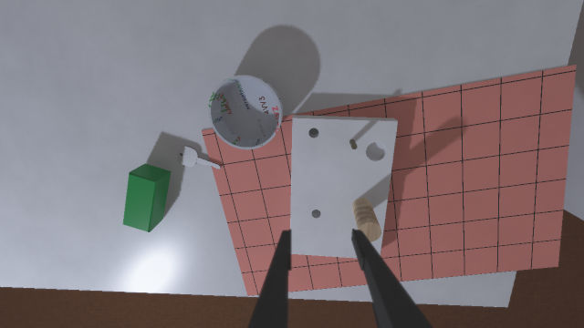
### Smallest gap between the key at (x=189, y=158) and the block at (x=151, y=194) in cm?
1.8 centimeters

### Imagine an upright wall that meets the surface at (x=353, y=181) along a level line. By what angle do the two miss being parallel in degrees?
90°

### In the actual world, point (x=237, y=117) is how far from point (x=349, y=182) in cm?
14.0 centimeters

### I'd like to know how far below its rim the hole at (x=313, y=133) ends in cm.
1.5 centimeters

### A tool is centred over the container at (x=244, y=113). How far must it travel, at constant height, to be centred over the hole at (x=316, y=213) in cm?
13.5 centimeters

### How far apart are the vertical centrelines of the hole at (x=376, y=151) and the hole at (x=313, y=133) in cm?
6.7 centimeters

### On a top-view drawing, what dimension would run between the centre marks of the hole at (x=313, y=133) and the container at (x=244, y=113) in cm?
7.1 centimeters

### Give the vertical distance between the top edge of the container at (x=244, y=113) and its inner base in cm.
2.5 centimeters

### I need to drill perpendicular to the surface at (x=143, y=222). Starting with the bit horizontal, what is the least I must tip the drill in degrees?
90°

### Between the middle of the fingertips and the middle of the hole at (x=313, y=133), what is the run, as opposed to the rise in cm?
1.2 centimeters

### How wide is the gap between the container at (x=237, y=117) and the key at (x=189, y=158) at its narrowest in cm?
4.2 centimeters

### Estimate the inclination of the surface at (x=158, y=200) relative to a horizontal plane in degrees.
89°

